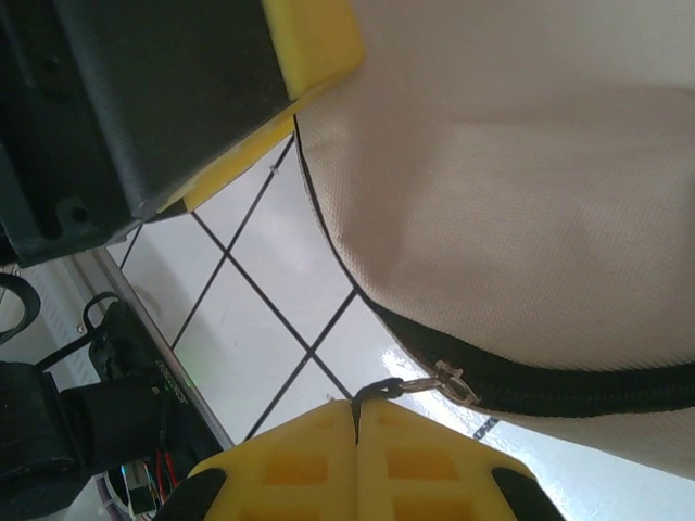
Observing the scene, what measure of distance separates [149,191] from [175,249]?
0.28 metres

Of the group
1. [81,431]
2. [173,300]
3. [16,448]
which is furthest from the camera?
[173,300]

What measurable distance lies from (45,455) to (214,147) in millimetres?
250

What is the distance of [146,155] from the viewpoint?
0.07 meters

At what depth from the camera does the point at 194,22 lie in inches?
2.99

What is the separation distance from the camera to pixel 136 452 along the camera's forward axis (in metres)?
0.31

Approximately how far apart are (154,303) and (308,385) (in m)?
0.17

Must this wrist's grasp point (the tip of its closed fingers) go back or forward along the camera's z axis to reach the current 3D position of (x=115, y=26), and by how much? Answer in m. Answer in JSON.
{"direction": "back", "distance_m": 0.022}

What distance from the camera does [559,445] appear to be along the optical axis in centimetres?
19.0

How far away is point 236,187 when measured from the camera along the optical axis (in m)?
0.31

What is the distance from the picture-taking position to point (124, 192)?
79 mm

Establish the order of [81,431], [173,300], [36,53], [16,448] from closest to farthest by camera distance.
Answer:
[36,53], [16,448], [81,431], [173,300]

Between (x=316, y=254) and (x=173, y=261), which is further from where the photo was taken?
(x=173, y=261)

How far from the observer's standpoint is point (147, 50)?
2.88 inches

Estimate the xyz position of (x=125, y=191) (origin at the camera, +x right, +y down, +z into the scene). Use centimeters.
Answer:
(-4.1, -1.4, 7.9)

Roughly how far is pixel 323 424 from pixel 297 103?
0.207ft

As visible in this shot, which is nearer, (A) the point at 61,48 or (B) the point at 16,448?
(A) the point at 61,48

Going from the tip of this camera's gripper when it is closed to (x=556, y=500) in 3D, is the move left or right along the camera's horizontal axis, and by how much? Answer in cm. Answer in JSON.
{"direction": "right", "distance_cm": 9.1}

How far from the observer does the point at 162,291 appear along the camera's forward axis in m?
0.35

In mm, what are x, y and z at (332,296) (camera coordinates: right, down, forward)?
(-9, 19, 259)

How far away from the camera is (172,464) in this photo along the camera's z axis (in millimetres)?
324

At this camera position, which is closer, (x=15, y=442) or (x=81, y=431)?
(x=15, y=442)

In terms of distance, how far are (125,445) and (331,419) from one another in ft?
0.93

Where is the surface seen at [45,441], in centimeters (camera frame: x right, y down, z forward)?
(-17.2, 10.1, 24.2)

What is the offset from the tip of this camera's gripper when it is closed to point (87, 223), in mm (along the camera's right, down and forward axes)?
(-51, -42, -14)

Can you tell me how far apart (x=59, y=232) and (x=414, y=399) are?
191 mm

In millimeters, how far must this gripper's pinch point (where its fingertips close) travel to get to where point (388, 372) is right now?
148
